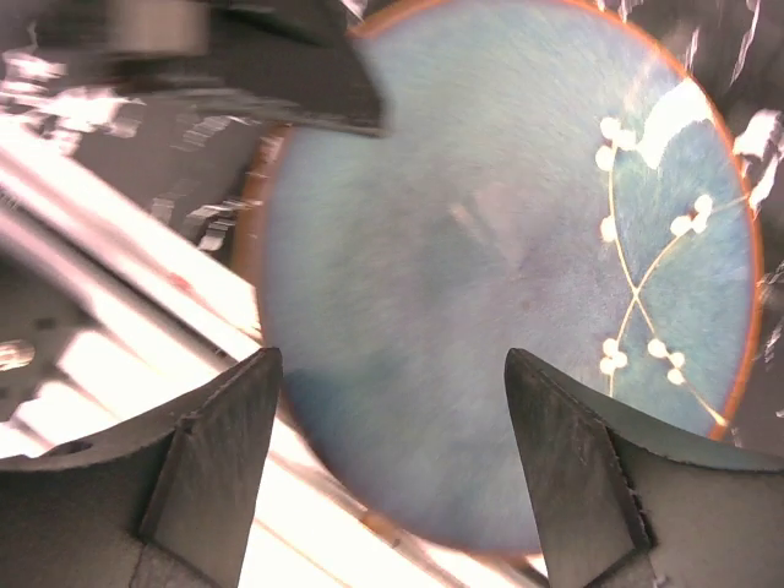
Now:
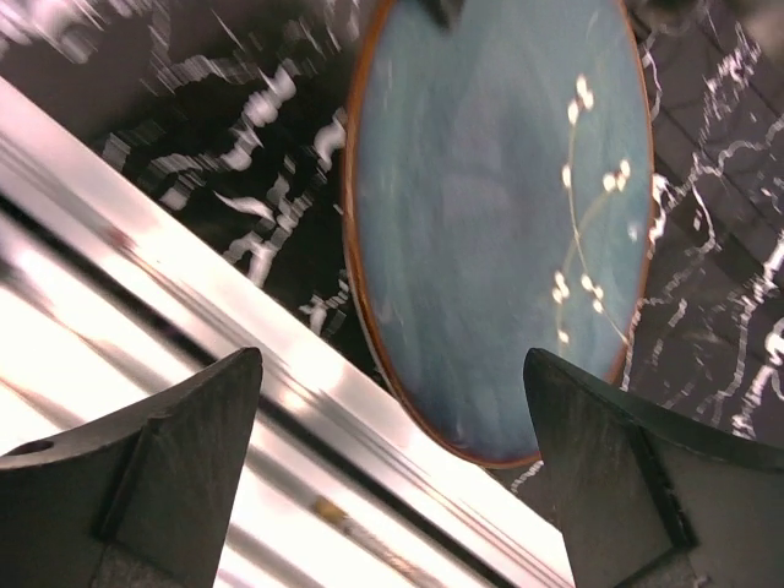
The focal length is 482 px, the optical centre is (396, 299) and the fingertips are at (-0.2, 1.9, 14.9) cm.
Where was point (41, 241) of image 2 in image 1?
[121, 287]
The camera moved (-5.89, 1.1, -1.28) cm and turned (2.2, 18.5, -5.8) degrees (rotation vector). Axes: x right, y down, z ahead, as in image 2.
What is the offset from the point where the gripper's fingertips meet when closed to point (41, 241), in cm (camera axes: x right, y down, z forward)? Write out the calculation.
In image 1: (121, 287)
Lens distortion: small
Corrected for the turn = (121, 287) rotated by (-2.2, -18.5, 5.8) degrees = (-139, 259)
Disparity in x = -139 − 41 = -180 px
Pixels from centre = -139 − 396 = -535 px
Depth = (focal length × move right − pixels from centre × move ahead) / disparity = (482 × (-5.89) − (-535) × (-1.28)) / (-180) = (-2838.98 − 684.8) / (-180) = -3523.78 / (-180) = 19.6 cm
Right of the camera ≈ -14.7 cm
Down from the camera ≈ -2.4 cm
From the fingertips = (right, down, depth) − fingertips = (-14.7, -2.4, 19.6) − (-0.2, 1.9, 14.9) = (-14.5, -4.3, 4.7) cm
If I closed now, would that point be between the fingertips? no
